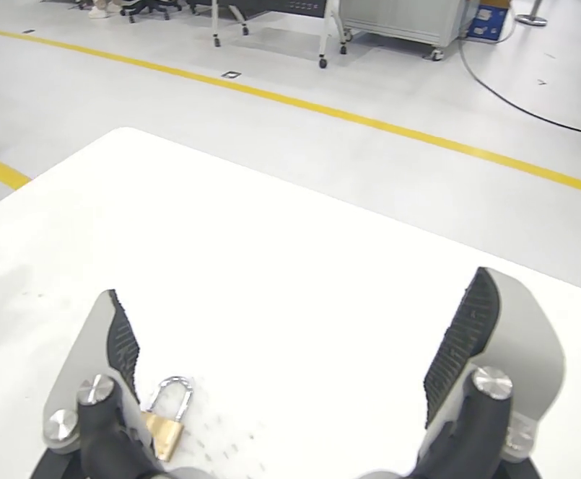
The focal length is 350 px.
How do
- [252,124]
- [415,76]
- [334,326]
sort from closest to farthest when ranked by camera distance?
[334,326]
[252,124]
[415,76]

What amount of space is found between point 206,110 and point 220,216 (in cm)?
201.5

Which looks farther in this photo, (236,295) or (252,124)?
(252,124)

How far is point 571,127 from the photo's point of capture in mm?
2123

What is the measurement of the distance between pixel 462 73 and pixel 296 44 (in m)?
1.39

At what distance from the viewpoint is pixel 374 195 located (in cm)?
167.7

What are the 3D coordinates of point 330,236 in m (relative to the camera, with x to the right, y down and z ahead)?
(0.060, -0.005, 0.480)

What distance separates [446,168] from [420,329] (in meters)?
1.66

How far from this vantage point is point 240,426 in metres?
0.31

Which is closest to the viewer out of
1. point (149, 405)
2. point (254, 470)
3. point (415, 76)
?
point (254, 470)

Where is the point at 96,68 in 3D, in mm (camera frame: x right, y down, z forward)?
(-1596, -1434, 2819)

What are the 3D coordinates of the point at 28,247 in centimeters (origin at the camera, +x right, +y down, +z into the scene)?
(-37.5, 0.8, 46.7)

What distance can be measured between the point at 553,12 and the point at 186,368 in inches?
215.24

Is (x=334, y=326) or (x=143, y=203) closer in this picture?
(x=334, y=326)

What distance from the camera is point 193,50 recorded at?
3.08 metres

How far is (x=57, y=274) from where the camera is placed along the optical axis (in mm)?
434

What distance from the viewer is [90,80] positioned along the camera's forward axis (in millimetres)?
2664

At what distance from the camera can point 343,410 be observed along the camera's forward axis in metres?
0.32

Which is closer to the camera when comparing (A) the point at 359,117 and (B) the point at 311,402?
(B) the point at 311,402

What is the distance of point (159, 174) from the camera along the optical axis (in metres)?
0.57

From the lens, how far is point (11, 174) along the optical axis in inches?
70.69

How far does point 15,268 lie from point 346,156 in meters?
1.70

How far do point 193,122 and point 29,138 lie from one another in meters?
1.06
